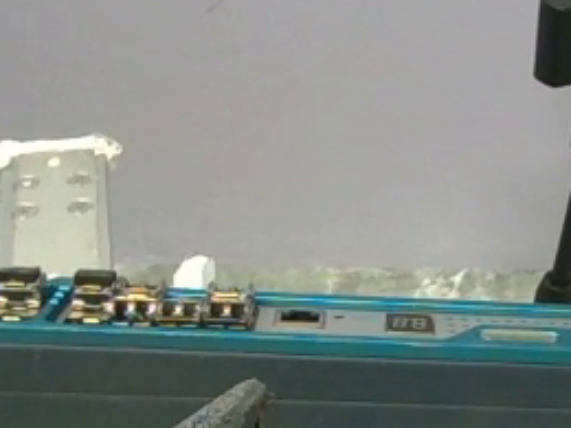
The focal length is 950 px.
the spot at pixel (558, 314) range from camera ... 0.309 meters.
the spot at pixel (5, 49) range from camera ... 0.671 meters.
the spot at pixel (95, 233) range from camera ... 0.374 meters.
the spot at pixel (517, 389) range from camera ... 0.287 meters.
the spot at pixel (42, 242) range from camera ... 0.371 meters.
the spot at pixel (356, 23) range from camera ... 0.642 meters.
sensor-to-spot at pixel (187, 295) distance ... 0.319 meters.
